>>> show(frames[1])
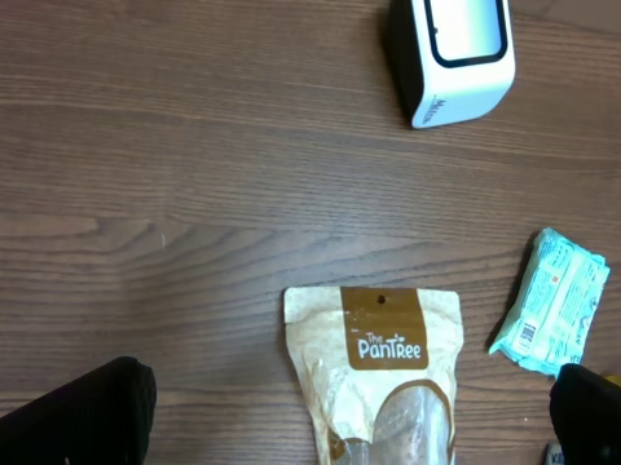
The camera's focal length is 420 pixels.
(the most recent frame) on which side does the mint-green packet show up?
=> Right.
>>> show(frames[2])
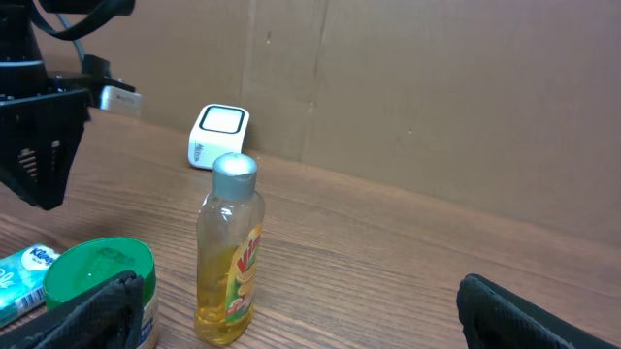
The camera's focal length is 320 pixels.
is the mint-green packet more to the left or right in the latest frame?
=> Left.
